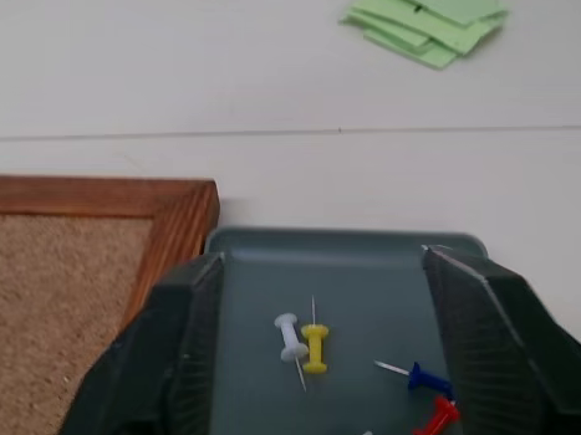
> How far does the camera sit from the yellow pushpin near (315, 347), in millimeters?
approx. 145 millimeters
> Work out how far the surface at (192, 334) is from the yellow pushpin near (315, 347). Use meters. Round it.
approx. 0.08 meters
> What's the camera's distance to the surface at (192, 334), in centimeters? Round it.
approx. 7 centimeters
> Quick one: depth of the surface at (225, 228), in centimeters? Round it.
approx. 17 centimeters
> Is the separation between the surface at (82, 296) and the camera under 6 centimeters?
no
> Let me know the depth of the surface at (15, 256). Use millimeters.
approx. 158 millimeters
